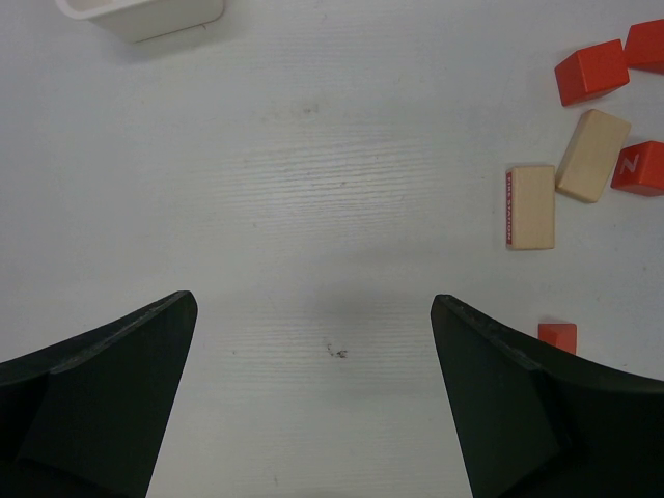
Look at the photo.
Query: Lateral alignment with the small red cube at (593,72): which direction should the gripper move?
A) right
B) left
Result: A
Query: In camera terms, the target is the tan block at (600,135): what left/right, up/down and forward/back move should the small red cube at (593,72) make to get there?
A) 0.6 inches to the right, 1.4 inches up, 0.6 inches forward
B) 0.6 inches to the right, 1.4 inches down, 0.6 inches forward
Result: B
